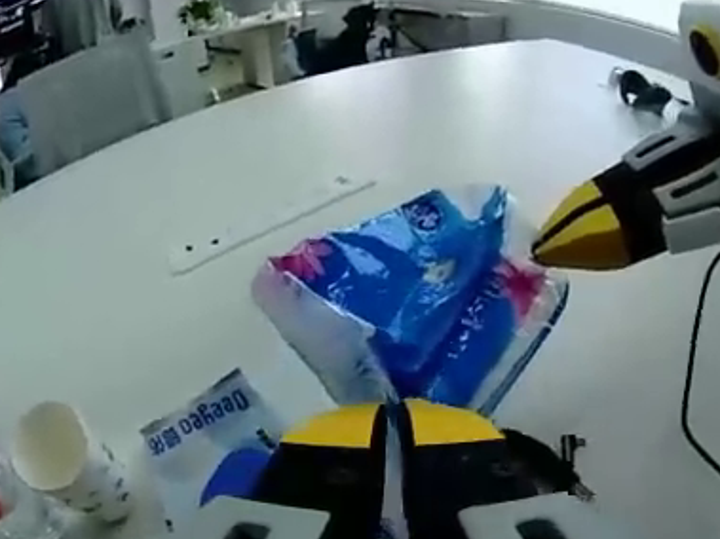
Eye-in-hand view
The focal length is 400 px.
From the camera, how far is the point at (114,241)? 487 millimeters
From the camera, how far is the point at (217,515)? 59 millimeters
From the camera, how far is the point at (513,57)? 1162 millimeters
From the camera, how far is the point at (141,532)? 213 millimeters
